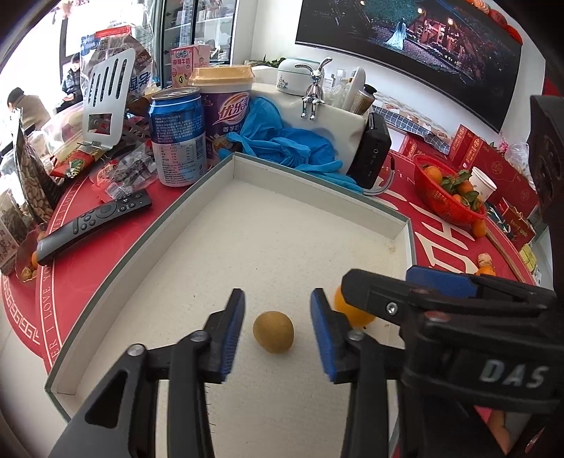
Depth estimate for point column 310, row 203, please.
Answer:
approximately 0.230 meters
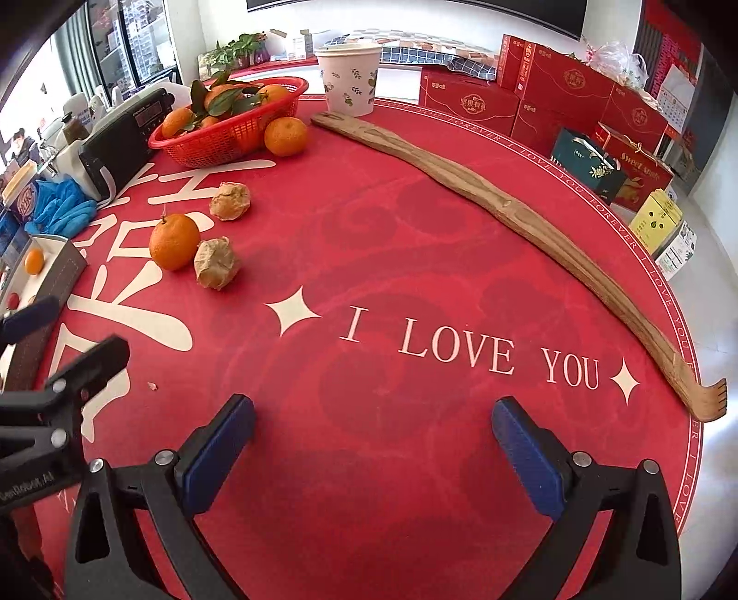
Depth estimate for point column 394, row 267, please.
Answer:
approximately 0.149 meters
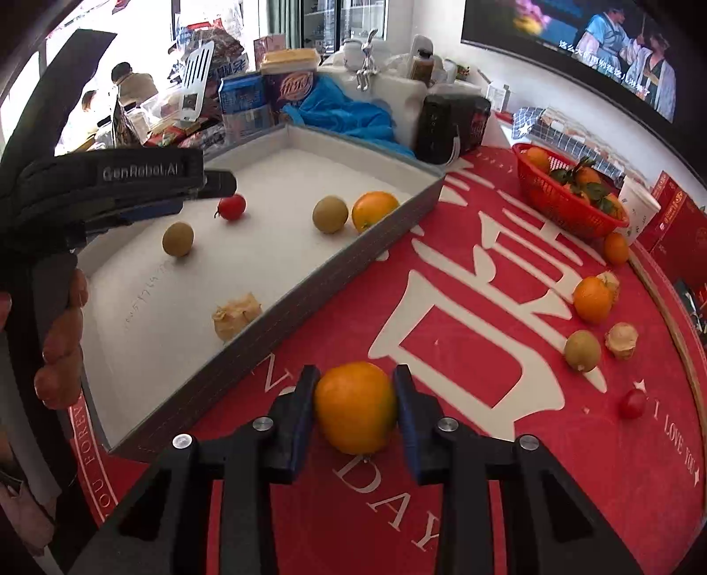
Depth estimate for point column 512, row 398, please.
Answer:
approximately 0.128 meters
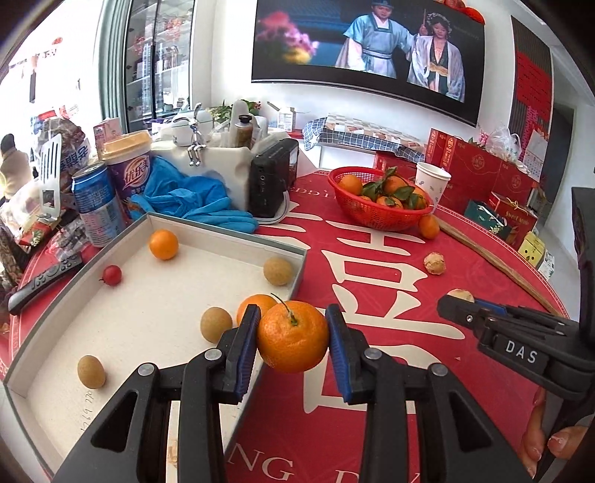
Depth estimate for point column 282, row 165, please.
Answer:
approximately 0.294 meters
